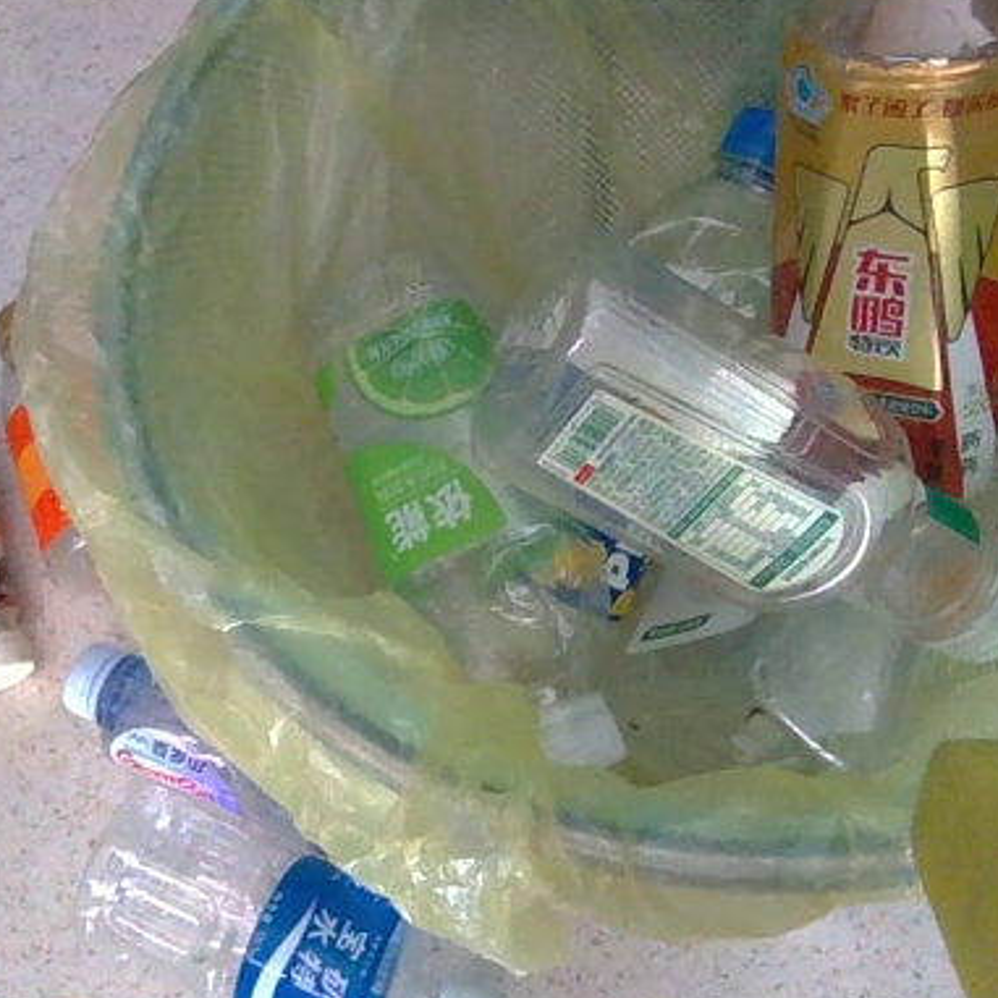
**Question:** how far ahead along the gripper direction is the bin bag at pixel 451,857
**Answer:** The bin bag at pixel 451,857 is 1.7 in ahead.

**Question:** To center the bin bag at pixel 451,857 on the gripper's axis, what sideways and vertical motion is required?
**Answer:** Move the gripper 0.3 in right and 2.4 in down.

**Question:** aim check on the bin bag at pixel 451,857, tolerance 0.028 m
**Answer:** no

